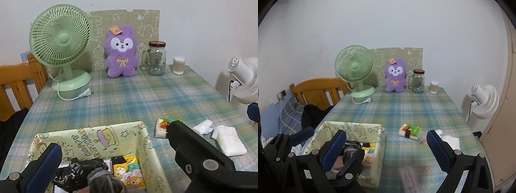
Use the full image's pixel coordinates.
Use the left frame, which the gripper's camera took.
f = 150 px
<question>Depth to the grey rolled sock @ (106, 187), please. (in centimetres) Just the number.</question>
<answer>19.6</answer>
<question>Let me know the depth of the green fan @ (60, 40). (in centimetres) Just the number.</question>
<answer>41.3</answer>
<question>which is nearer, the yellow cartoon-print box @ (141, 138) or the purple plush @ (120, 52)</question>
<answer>yellow cartoon-print box</answer>
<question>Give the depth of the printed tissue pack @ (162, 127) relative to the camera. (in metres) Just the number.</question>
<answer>0.345</answer>
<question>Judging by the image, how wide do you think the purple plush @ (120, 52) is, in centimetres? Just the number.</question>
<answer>13.4</answer>
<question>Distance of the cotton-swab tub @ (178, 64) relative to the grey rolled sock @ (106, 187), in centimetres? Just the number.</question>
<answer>58.3</answer>
